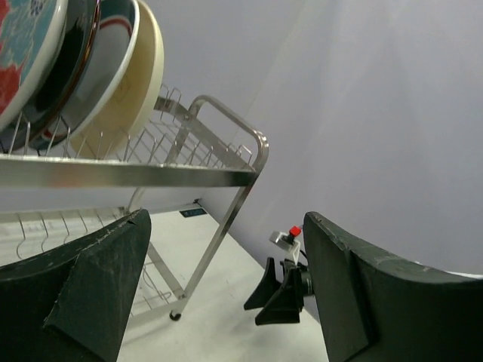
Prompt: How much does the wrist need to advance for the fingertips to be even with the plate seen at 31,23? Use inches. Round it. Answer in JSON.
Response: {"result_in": 7}

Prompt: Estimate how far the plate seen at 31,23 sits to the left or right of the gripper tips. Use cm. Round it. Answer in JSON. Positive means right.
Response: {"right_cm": -17}

